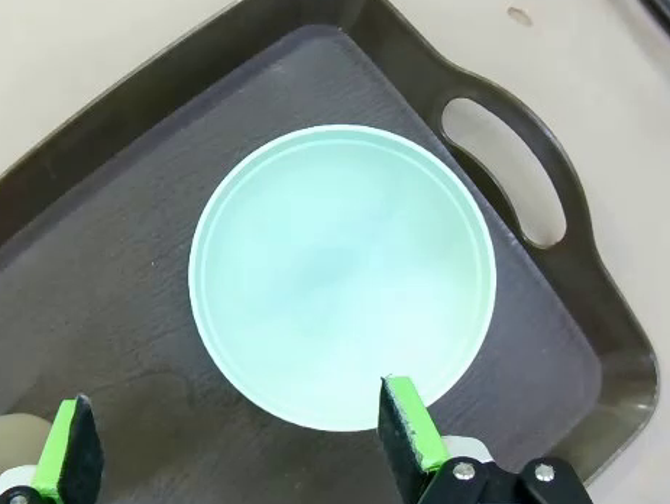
Camera-to-mint-green bowl at (342, 278) range? Answer: The camera is separated from the mint-green bowl at (342, 278) by 23.3 cm.
What's the range from the camera to the spot at pixel (319, 29)? Answer: The spot at pixel (319, 29) sits 26.1 cm from the camera.
What's the range from the camera to the spot at pixel (575, 354)? Answer: Looking through the camera, the spot at pixel (575, 354) is about 24.4 cm away.
Give me the range from the camera to the spot at pixel (669, 490). Answer: The camera is separated from the spot at pixel (669, 490) by 23.9 cm.
Need to know the nearer one: the spot at pixel (288, 123) or the spot at pixel (392, 138). Answer: When the spot at pixel (288, 123) and the spot at pixel (392, 138) are compared by distance to the camera, the closer is the spot at pixel (392, 138).
From where this photo was taken, how far away is the spot at pixel (73, 29)? Answer: The z-distance from the camera to the spot at pixel (73, 29) is 26.0 cm.
